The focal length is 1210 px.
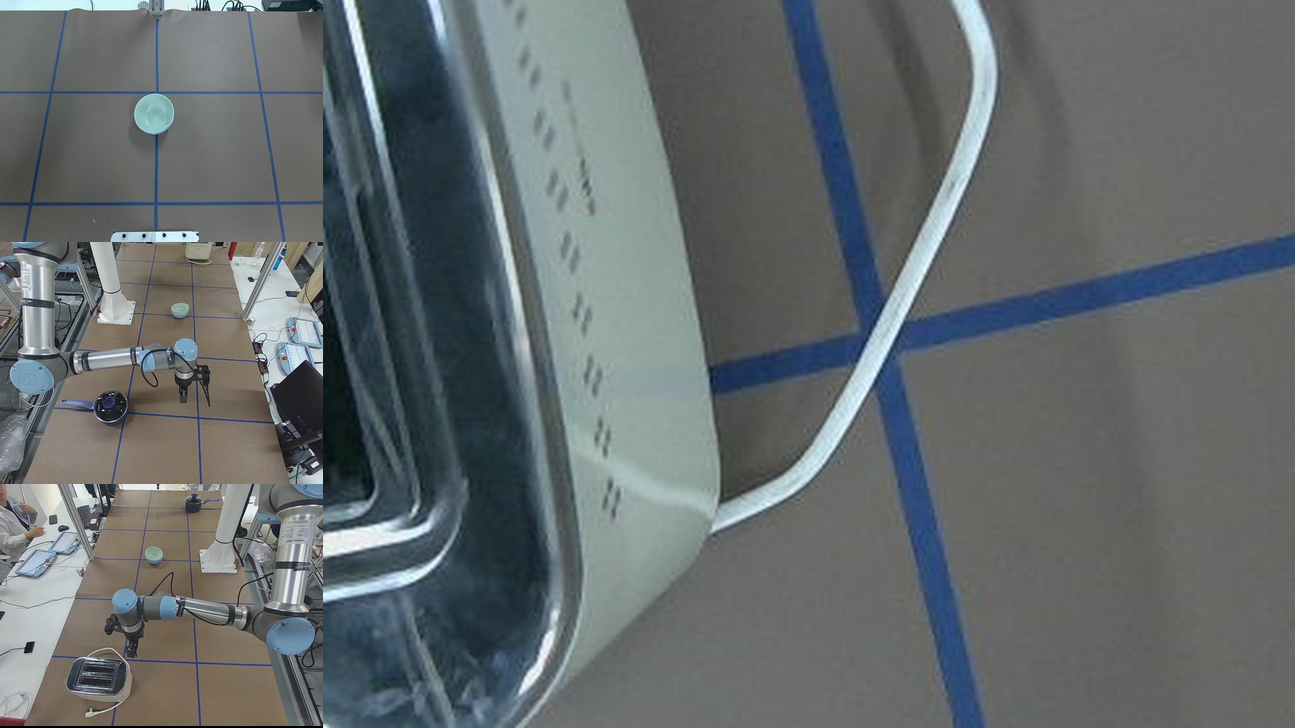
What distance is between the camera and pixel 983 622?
15.62 inches

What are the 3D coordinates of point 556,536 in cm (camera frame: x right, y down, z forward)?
(-4.6, 3.2, 22.6)

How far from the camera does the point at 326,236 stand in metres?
0.23

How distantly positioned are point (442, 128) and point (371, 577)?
0.08 meters

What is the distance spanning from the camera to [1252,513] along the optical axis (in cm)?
38.6

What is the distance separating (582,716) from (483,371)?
22.3 cm

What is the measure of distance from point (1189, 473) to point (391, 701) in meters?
0.26

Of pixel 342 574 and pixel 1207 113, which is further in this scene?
pixel 1207 113

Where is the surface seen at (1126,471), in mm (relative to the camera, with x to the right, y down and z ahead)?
(103, 35, 390)

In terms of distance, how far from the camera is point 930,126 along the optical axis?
1.290ft

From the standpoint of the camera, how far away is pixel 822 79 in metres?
0.40

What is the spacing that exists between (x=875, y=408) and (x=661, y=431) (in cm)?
10.4

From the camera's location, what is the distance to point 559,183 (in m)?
0.26

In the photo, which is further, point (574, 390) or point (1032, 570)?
point (1032, 570)

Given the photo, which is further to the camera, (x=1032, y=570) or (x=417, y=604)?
(x=1032, y=570)

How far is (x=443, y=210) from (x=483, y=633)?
0.08 m

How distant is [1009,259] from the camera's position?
392mm

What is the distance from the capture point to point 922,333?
15.55 inches

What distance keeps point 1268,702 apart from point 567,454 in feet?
0.87

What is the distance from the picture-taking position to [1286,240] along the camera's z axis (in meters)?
0.38

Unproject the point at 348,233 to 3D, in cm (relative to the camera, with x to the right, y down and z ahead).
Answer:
(-8.4, -2.4, 22.6)
